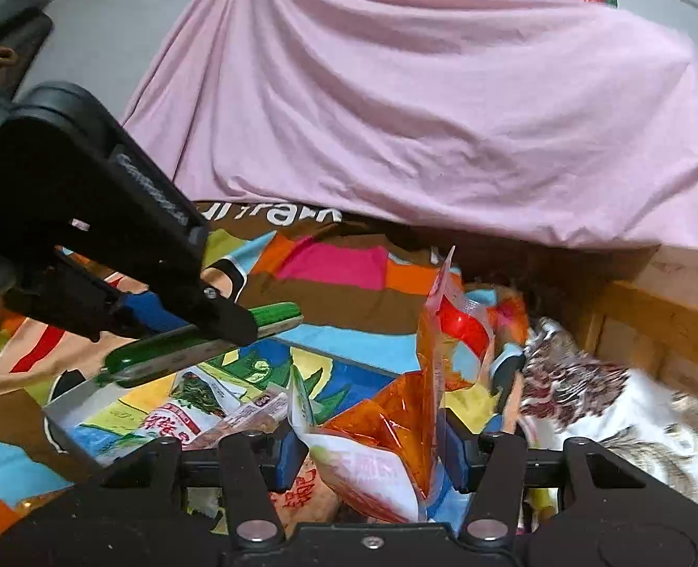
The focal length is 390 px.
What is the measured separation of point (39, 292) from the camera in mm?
107

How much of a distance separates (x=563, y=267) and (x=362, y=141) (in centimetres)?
45.3

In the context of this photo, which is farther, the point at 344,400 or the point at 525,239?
the point at 525,239

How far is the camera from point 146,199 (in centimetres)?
9.5

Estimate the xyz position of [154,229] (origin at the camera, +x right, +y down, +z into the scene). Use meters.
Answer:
(-0.054, -0.016, 0.100)

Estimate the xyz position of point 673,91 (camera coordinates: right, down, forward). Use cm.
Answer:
(50.9, -33.3, 41.2)

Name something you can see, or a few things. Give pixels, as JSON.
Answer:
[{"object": "orange snack bag", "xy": [395, 433]}]

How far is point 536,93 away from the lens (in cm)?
51.5

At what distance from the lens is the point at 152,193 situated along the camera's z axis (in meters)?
0.098

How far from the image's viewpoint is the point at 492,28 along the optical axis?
559 mm

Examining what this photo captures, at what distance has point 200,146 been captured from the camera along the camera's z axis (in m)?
0.850

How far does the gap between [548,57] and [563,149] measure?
0.585ft

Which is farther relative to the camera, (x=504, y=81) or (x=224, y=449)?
(x=504, y=81)

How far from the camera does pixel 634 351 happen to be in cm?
41.6

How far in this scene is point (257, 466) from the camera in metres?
0.077

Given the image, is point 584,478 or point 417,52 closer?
point 584,478

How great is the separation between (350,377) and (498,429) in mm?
165

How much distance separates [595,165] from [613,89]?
0.459ft
